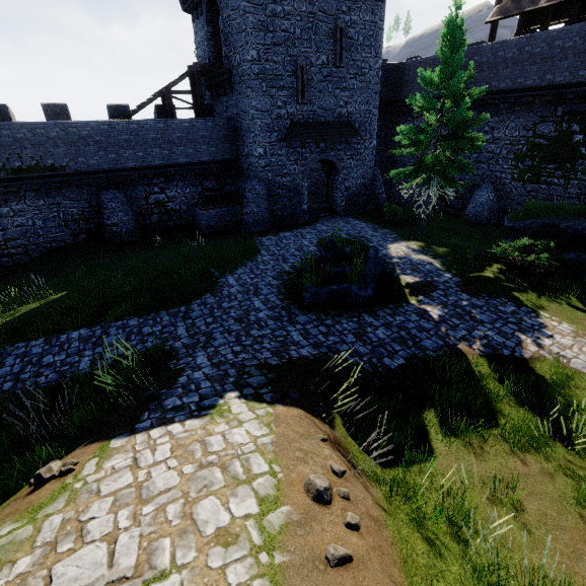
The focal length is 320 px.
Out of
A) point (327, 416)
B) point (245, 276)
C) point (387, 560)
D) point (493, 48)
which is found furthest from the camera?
point (493, 48)

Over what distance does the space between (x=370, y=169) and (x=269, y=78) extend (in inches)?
396

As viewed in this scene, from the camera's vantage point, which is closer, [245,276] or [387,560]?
[387,560]

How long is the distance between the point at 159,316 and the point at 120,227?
36.3 ft

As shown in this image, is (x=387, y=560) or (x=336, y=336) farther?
(x=336, y=336)

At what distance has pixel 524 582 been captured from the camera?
4.21 m

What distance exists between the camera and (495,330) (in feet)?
34.0

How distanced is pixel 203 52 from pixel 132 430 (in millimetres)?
26796

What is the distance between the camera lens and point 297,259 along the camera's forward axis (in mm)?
16546

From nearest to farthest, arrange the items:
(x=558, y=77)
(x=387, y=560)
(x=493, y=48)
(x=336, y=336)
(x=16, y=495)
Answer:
(x=387, y=560), (x=16, y=495), (x=336, y=336), (x=558, y=77), (x=493, y=48)

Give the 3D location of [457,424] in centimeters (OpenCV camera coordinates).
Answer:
(361, 288, 714)

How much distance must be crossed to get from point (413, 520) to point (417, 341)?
5864 millimetres

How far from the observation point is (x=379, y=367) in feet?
28.9

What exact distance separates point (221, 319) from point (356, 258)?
5565 mm

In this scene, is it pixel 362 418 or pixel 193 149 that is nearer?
pixel 362 418

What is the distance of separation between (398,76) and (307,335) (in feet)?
82.4

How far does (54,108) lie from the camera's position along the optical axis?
20.0 metres

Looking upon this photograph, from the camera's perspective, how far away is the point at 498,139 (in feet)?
67.9

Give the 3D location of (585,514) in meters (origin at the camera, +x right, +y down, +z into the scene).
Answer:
(4.75, 3.60, 5.29)

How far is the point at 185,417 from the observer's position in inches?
209

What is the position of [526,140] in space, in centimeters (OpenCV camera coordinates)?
(1416, -925, 1935)

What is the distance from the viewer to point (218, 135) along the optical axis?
21273 mm

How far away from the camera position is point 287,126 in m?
20.2
